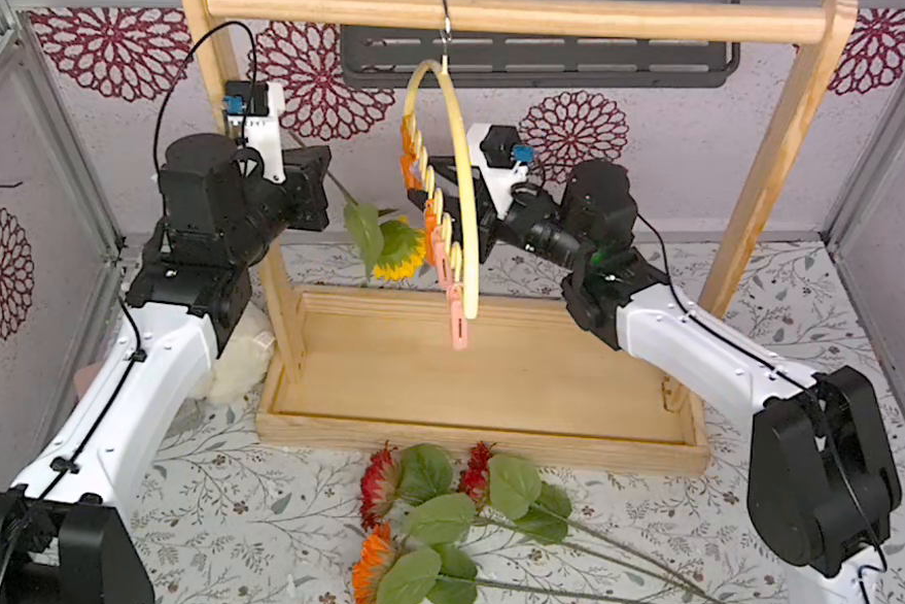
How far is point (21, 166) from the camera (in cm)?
105.6
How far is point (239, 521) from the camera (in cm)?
93.9
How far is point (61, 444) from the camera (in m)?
0.489
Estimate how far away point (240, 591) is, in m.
0.885
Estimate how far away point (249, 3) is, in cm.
63.8
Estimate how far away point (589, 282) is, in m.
0.721
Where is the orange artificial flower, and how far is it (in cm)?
(387, 575), 82.1 cm
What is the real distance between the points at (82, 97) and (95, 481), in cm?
78.4
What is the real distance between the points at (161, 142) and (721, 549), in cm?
94.4
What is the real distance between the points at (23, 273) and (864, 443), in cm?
101.0
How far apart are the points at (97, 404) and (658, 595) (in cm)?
66.2
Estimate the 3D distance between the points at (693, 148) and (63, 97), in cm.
91.7
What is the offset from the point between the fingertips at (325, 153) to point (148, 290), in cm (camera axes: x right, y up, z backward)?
-10.9, -15.0, 20.5
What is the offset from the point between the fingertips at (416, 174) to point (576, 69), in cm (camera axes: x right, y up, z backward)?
19.5, 15.9, -15.7
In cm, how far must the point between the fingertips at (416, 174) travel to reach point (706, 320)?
32.9
